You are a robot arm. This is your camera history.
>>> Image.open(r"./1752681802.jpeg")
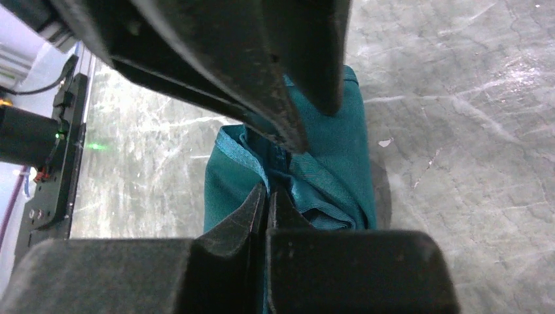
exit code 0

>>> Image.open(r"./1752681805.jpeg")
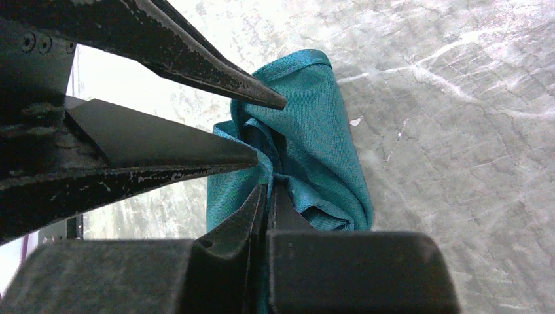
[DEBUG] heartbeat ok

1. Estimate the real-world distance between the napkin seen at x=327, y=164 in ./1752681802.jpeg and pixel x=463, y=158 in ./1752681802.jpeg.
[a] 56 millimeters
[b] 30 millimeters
[a]
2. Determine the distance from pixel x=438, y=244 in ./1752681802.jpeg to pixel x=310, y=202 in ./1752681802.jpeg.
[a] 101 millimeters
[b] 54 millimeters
[b]
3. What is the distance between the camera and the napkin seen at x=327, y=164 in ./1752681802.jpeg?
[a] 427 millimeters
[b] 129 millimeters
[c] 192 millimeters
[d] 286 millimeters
[b]
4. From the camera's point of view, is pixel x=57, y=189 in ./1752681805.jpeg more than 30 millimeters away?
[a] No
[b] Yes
[b]
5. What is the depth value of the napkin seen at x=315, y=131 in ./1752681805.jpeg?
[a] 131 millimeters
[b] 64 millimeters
[a]
